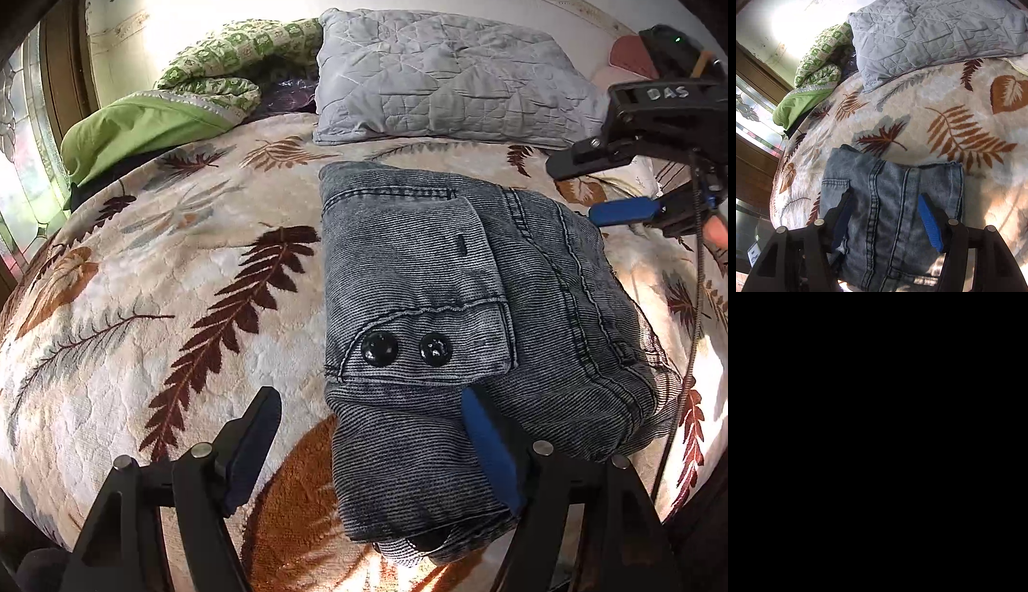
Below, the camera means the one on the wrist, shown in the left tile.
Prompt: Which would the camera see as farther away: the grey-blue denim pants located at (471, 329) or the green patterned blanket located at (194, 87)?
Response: the green patterned blanket

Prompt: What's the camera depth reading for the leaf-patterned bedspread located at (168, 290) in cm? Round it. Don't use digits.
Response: twenty centimetres

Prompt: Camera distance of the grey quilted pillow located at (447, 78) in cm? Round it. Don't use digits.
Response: thirty-nine centimetres

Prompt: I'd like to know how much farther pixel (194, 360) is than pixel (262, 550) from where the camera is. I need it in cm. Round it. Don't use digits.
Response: seven centimetres

